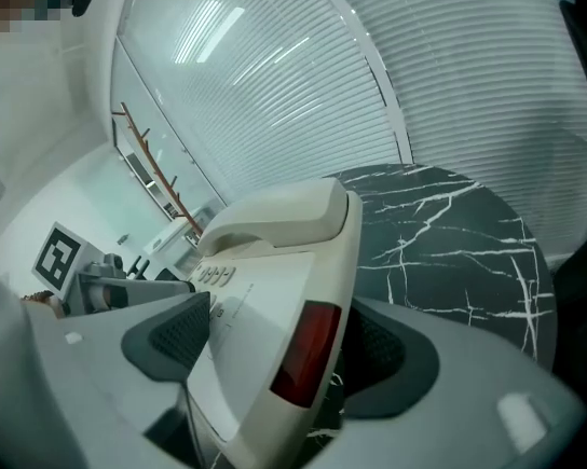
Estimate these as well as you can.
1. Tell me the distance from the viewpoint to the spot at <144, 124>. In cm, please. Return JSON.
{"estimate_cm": 89}
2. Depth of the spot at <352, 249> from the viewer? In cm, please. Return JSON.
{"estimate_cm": 8}
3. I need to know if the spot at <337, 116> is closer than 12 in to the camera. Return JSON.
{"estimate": false}
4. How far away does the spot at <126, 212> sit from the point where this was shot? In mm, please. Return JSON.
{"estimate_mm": 2264}
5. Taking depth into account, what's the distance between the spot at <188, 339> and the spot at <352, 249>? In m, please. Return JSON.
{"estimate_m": 0.09}
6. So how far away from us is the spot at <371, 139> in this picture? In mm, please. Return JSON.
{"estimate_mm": 466}
